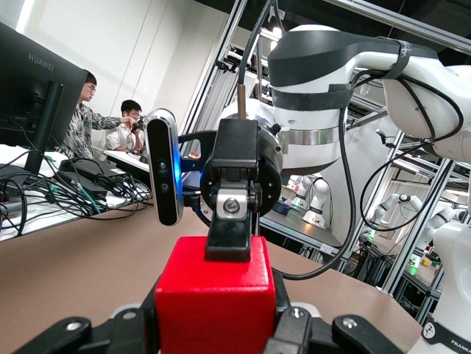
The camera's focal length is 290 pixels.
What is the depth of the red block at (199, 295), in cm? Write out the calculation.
Physical span ~ 4.8 cm
Opposite edges: (155, 295), (274, 295)
Span in the image = 274 - 155 = 119 px
Distance = focal length * physical span / span in the image = 290 * 4.8 / 119 = 11.7 cm
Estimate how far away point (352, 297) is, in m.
1.217
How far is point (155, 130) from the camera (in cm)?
23.4
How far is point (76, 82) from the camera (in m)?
1.121
